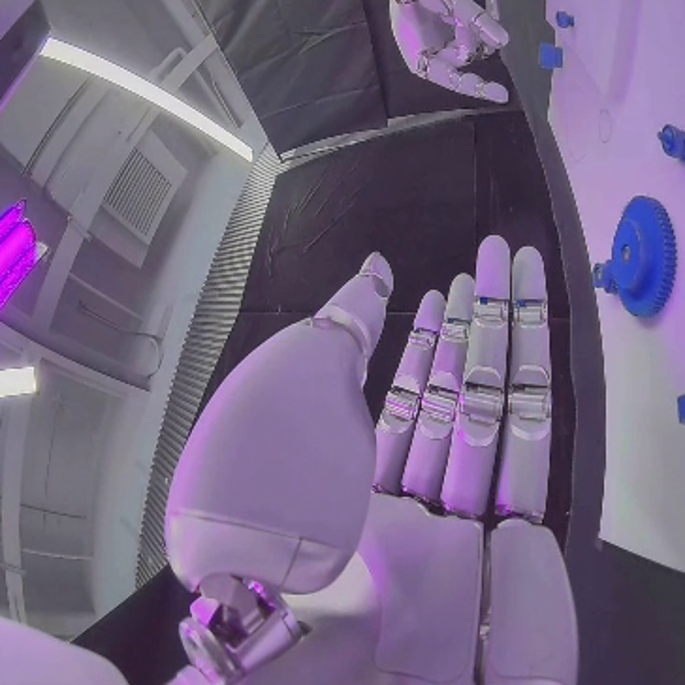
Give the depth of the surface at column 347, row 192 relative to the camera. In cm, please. 99.2
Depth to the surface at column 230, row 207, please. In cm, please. 164.3
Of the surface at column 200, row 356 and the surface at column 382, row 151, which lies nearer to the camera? surface at column 382, row 151
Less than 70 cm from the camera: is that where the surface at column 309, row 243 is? no
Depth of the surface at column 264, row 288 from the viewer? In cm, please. 107.7
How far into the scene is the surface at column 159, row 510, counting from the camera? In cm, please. 95.8
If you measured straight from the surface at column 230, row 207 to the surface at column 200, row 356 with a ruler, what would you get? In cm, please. 96.0
